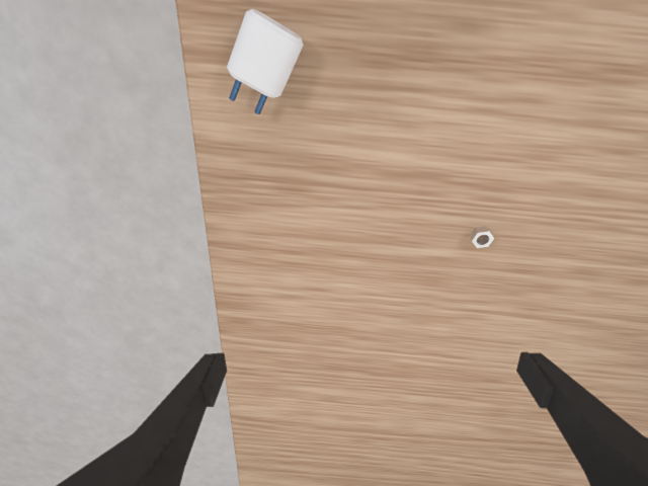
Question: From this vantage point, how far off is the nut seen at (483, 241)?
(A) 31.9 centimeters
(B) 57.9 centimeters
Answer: A

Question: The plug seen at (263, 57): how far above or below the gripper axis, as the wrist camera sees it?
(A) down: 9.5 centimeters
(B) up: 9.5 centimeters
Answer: B

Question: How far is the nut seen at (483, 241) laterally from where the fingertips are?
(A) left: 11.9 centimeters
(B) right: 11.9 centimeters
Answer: B

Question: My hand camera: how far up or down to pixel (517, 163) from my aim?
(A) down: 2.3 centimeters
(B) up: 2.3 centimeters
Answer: B

